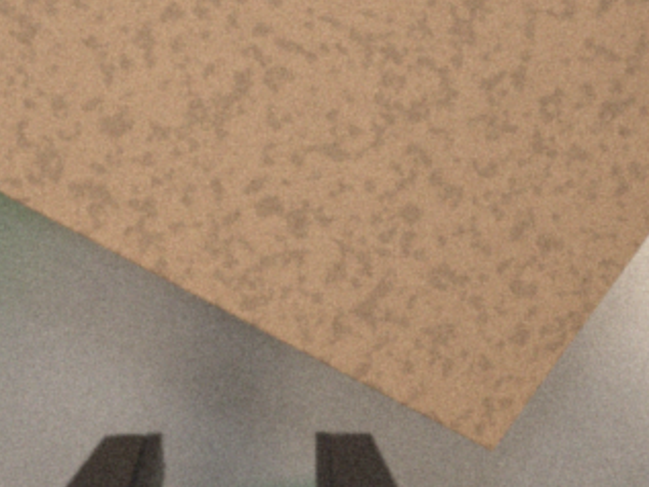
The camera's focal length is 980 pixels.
Query: Along the gripper's forward direction, how far do the fingertips have left to the box @ (312, 46)?
Result: Approximately 123 mm
Query: Tell me how far the end effector's fingertips are from point (269, 344).
Result: Approximately 154 mm
Query: In a straight line, how far is point (510, 193) from the fingertips?
Result: Approximately 138 mm
